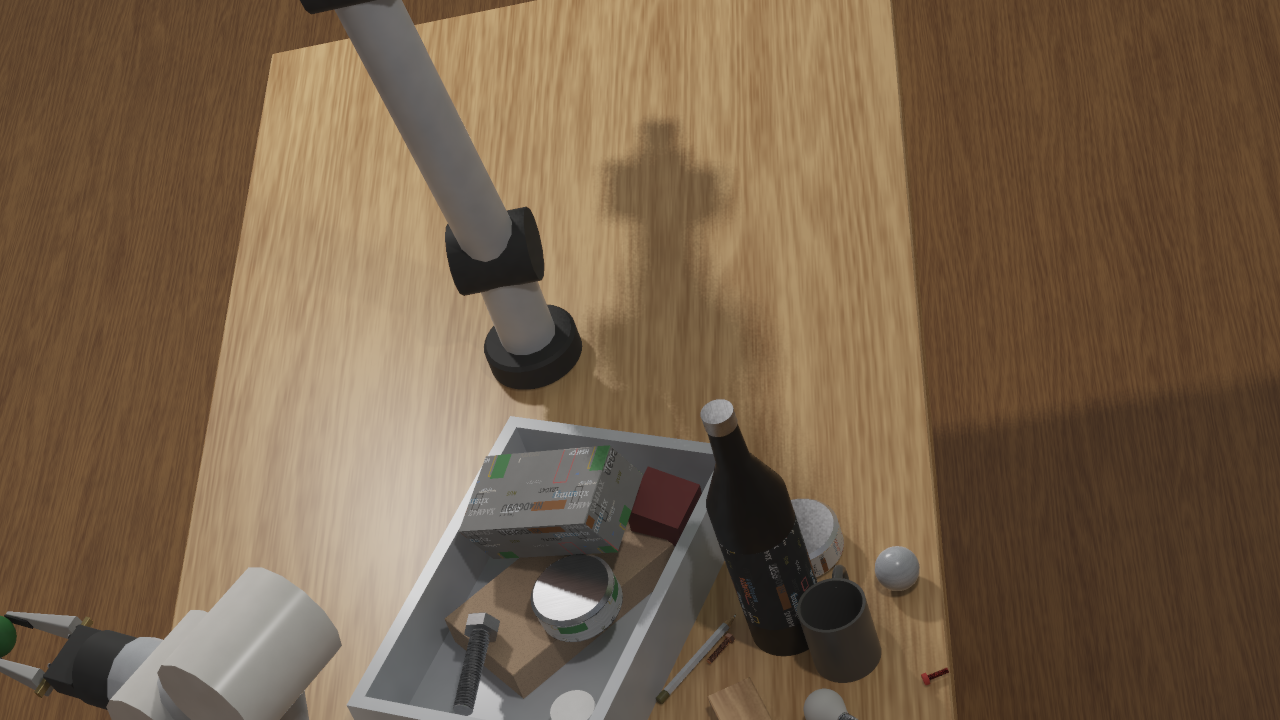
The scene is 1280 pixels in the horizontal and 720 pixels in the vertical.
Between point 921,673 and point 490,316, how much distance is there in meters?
0.67

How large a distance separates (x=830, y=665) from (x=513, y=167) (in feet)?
3.01

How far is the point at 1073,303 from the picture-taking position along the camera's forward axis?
3930 mm

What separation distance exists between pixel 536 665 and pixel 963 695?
38.93 inches

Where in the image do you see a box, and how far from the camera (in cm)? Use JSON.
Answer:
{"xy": [551, 503], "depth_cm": 265.1}

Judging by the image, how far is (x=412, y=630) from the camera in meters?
2.68

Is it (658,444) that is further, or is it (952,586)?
(952,586)

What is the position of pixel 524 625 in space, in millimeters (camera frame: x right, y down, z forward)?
(-112, 258, 2675)

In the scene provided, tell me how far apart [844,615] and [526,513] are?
323 mm

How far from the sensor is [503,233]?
2.84 m

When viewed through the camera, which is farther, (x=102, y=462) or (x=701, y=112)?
(x=102, y=462)

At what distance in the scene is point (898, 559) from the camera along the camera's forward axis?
2611 millimetres

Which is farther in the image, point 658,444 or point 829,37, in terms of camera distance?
point 829,37

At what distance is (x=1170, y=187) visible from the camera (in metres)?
4.05

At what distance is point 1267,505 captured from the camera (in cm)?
357.8

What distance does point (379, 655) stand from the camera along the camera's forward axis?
104.28 inches

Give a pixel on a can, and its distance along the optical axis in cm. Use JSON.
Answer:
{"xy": [576, 597], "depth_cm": 263.2}

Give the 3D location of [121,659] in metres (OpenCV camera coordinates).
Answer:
(-0.479, 0.277, 2.542)

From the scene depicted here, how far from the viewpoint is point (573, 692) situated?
260.8 centimetres
